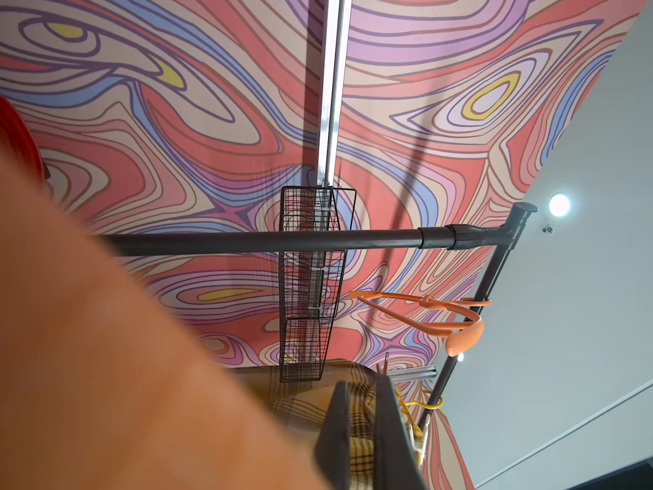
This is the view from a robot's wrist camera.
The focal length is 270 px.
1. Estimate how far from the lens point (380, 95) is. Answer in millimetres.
436 mm.
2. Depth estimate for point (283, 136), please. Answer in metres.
0.464 m or so.
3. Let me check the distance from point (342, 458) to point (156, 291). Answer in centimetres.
They're about 69.9 cm apart.
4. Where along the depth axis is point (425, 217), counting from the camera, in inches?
It's roughly 24.4 in from the lens.
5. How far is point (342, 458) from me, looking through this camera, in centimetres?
Around 6.4 cm.
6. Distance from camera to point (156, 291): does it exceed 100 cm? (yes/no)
no
